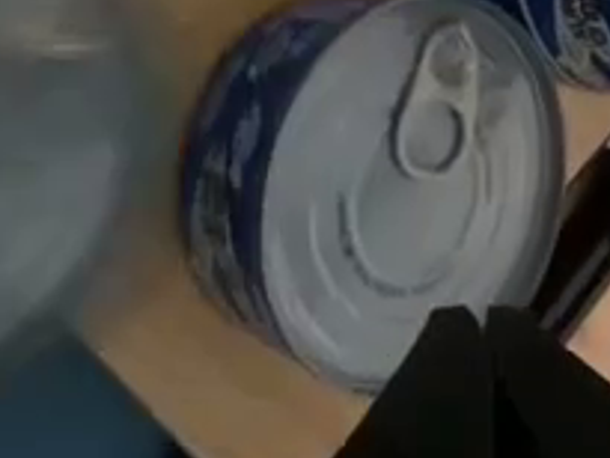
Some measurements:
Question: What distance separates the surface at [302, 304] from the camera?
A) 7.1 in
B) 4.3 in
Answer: A

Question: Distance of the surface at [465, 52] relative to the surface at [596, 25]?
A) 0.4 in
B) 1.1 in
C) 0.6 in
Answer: B

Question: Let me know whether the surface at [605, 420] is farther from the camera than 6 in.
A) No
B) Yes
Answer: A

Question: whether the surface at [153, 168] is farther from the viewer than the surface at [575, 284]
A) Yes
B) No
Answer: B

